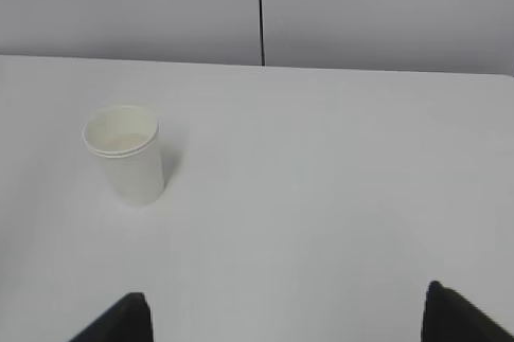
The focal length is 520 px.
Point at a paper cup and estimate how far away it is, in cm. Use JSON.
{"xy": [120, 133], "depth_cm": 56.2}
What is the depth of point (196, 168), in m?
0.607
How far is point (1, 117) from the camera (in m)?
0.669
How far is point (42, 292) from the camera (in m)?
0.495
